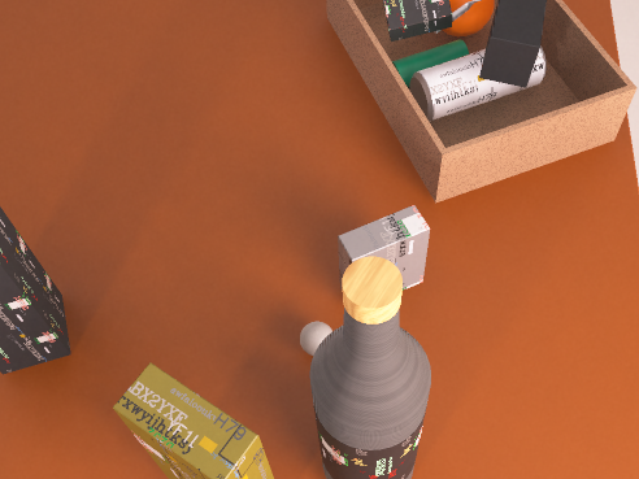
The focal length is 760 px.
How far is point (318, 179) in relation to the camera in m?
0.796

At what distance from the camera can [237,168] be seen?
81.0 centimetres

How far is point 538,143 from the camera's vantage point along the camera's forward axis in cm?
75.4

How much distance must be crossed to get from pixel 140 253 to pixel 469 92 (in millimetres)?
374

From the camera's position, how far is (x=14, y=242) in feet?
2.031

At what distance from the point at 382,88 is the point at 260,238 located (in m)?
0.209

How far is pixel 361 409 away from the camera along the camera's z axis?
0.444m

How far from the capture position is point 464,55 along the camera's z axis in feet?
2.761

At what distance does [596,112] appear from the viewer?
749 mm

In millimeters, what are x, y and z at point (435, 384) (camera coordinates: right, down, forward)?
(102, 128, 664)

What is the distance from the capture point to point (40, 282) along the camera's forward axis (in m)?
0.665

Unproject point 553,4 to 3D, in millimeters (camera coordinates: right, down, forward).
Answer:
(243, -244, 819)

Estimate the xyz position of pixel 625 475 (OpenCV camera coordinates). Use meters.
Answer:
(0.246, 0.191, 0.615)

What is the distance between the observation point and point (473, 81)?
793 millimetres

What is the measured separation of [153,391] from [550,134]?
468mm
